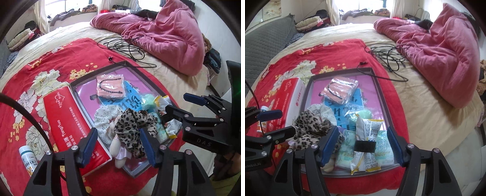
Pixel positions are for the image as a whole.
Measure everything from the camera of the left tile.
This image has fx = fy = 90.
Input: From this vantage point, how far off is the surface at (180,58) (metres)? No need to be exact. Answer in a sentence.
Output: The surface at (180,58) has a depth from the camera of 0.33 m.
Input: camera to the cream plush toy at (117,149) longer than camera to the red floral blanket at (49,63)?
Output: Nope.
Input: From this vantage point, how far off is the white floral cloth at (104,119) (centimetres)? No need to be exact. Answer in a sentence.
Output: Along the camera's viewing axis, the white floral cloth at (104,119) is 21 cm out.
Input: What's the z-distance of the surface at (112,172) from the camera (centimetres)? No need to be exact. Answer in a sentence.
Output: The distance between the lens and the surface at (112,172) is 17 cm.
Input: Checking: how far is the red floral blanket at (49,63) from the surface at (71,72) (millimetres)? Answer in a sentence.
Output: The vector from the red floral blanket at (49,63) to the surface at (71,72) has a length of 182 mm.
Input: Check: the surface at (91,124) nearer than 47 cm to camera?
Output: Yep.
